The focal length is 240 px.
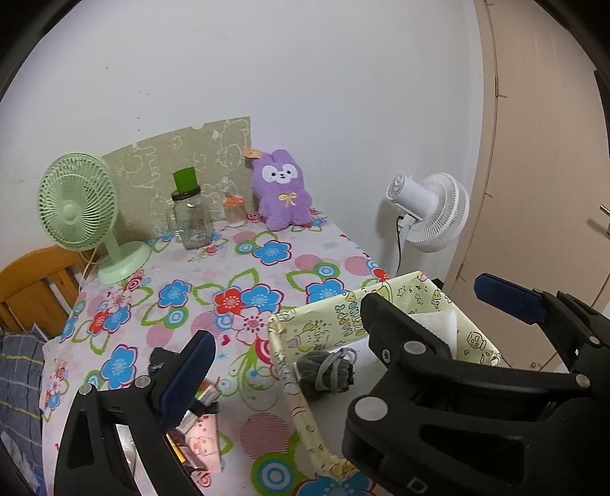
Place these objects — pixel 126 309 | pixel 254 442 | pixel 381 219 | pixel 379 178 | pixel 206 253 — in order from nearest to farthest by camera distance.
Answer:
pixel 254 442 → pixel 126 309 → pixel 206 253 → pixel 379 178 → pixel 381 219

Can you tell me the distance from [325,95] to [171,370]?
71.8 cm

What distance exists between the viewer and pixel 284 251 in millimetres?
494

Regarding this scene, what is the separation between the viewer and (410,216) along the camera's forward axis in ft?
2.319

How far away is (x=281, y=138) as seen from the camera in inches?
22.89

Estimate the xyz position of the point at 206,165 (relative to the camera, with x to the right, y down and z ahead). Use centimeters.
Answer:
(-27.0, -27.1, 54.5)

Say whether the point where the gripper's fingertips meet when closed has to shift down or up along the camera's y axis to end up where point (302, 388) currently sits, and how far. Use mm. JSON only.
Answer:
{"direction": "down", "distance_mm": 93}

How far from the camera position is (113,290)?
0.399 m

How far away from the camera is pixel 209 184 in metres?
0.577

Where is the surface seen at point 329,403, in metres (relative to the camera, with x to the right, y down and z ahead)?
(0.024, 0.153, 0.230)

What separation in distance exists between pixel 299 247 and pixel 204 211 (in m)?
0.238

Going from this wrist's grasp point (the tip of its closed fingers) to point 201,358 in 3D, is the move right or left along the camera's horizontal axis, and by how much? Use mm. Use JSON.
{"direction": "left", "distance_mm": 49}

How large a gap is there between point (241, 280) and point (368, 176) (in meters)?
0.574

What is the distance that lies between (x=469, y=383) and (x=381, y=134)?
81.3 centimetres

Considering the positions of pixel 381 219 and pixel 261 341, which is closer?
pixel 261 341

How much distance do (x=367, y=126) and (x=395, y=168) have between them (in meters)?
0.201

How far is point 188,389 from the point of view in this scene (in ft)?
0.263

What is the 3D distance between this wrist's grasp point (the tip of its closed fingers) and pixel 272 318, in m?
0.094

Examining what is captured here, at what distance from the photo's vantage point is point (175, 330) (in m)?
0.322

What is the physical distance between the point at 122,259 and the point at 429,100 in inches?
44.68

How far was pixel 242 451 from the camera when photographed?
0.188 meters

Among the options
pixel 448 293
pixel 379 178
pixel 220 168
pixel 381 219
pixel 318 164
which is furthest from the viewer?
pixel 448 293

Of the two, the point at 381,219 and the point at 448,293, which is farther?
the point at 448,293

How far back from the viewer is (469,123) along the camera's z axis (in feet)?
2.455

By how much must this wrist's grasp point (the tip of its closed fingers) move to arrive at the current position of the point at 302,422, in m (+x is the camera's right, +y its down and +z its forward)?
(-0.003, 0.075, 0.009)

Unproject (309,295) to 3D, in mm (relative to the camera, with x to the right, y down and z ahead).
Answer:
(3, 48, 383)

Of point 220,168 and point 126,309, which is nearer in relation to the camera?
point 126,309
